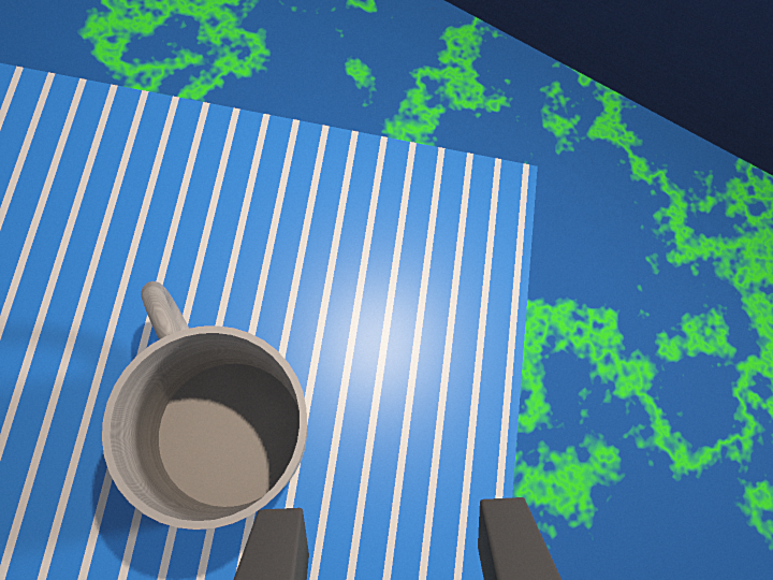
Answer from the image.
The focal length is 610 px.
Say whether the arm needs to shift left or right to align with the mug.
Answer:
Looks like left.
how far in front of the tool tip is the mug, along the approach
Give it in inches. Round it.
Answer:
Still 7 inches.
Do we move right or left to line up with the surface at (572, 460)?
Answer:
Right!
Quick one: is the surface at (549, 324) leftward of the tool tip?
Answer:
no
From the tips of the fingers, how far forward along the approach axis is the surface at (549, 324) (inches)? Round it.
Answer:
Close to 9 inches.
